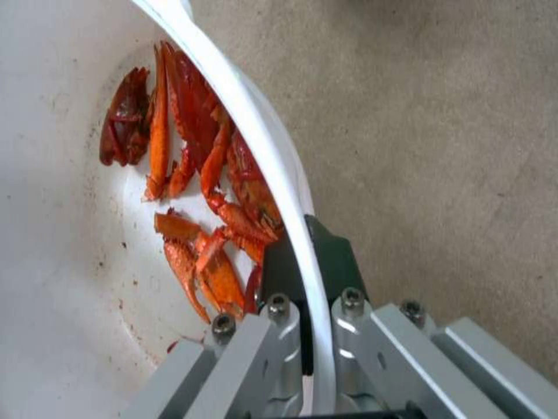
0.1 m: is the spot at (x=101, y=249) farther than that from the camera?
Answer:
yep
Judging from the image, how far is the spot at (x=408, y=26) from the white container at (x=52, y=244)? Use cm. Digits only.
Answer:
73.4
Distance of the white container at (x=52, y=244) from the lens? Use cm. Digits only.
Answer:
19.3
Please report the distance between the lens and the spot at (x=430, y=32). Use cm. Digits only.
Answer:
63.8
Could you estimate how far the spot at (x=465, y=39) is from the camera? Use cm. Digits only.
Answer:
61.3
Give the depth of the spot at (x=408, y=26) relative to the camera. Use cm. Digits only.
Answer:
65.6
